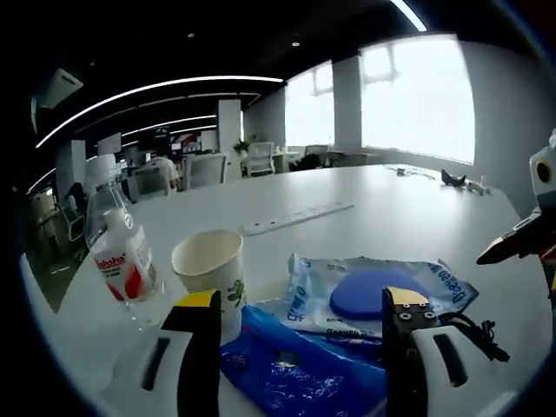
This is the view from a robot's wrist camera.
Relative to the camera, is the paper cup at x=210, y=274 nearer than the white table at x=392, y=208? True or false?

true

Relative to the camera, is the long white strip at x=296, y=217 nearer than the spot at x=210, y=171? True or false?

true

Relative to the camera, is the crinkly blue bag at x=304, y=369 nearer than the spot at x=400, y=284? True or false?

true

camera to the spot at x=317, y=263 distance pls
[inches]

roughly 8.8 in

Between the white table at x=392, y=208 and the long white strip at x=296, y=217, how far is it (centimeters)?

roughly 26.0 cm

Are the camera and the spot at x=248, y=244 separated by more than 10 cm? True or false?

true

